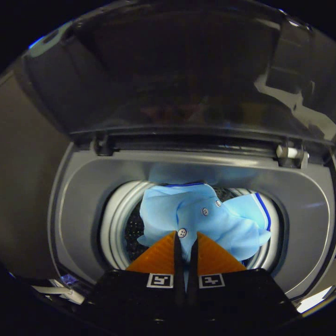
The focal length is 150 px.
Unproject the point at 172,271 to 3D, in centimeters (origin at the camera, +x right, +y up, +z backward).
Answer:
(0.0, -7.6, -7.4)

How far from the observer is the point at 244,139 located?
14.6 cm

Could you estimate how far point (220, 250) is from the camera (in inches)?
3.82

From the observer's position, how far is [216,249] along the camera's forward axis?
0.327ft

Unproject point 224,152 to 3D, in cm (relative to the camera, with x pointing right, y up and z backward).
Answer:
(6.0, 1.9, -15.4)

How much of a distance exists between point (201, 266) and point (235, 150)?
0.133 meters

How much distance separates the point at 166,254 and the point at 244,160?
127mm

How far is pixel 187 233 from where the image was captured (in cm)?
13.3

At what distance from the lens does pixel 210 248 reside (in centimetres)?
10.4

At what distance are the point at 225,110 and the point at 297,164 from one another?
0.105m

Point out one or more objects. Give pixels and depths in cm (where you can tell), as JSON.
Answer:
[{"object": "dark perforated drum wall", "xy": [133, 228]}, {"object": "light blue buttoned shirt", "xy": [213, 219]}, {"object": "dark see-through lid", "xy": [190, 84]}, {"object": "white hinge pin", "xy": [291, 151], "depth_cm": 11.6}, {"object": "grey washing machine", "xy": [309, 210]}]

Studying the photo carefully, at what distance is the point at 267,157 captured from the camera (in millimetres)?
138

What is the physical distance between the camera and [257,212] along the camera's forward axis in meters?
0.152

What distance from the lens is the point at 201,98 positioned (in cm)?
11.7
